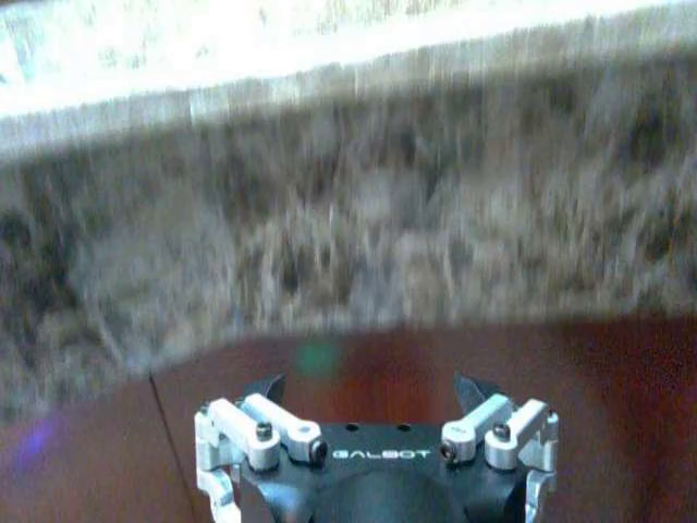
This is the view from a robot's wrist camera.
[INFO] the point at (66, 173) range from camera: 324mm.
